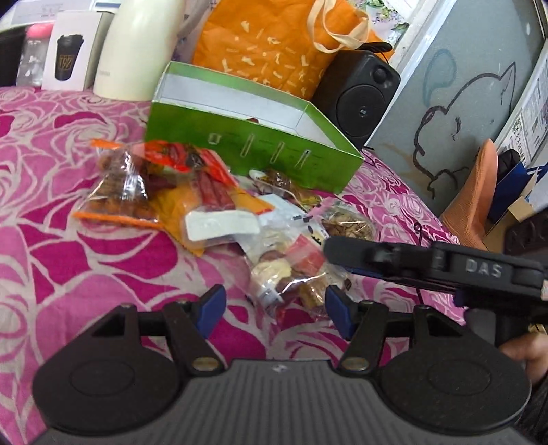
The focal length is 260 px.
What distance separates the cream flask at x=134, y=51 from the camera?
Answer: About 0.266 metres.
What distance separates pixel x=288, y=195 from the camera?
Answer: About 0.279 metres.
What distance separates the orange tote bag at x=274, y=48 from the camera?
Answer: About 0.391 metres.
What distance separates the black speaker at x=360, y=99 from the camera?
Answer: About 0.437 metres.
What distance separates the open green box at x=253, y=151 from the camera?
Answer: About 0.271 metres.
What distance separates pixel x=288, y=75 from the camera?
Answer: About 0.444 metres.
